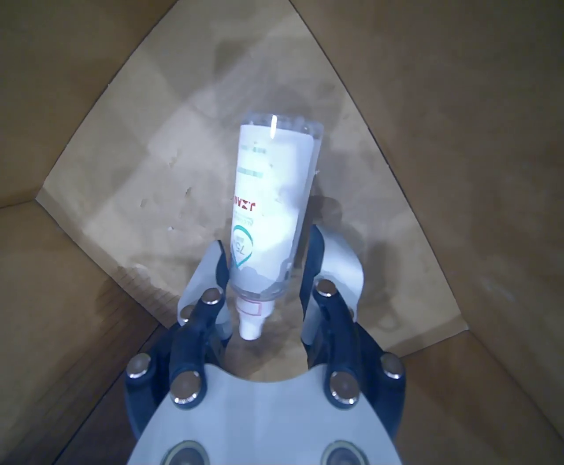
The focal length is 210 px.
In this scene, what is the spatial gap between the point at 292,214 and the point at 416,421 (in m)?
0.165

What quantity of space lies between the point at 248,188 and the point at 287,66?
2.89 inches

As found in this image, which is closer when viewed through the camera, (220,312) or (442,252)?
(220,312)

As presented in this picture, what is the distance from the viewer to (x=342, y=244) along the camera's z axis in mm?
105

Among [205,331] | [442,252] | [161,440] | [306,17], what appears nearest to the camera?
[161,440]

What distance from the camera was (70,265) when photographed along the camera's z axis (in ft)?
0.489

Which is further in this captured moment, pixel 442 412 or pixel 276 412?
pixel 442 412

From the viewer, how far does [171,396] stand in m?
0.054

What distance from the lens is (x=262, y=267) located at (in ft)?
0.338

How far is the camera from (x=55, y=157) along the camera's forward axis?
0.134m

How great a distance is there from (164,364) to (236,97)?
5.10 inches

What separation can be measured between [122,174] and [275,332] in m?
0.165

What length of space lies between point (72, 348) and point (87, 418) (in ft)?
0.135

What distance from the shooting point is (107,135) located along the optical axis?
0.130 meters

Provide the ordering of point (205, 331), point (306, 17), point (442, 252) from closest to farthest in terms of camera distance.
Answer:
point (205, 331) → point (306, 17) → point (442, 252)

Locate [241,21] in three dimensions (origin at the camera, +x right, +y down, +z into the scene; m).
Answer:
(-0.018, -0.110, 0.103)

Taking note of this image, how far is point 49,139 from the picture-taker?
11.5cm

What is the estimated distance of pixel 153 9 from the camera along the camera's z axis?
92 mm

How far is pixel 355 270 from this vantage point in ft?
0.316

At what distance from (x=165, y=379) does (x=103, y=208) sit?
13.7 centimetres

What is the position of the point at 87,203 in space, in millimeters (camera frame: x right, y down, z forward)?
(-137, -21, 150)

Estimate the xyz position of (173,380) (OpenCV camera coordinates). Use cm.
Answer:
(-2.9, 4.2, 6.0)

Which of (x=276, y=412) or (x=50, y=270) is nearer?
(x=276, y=412)
